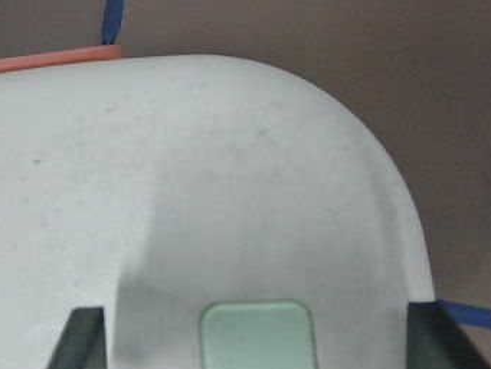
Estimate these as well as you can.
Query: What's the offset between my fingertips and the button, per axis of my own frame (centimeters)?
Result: right 0, down 1, forward 1
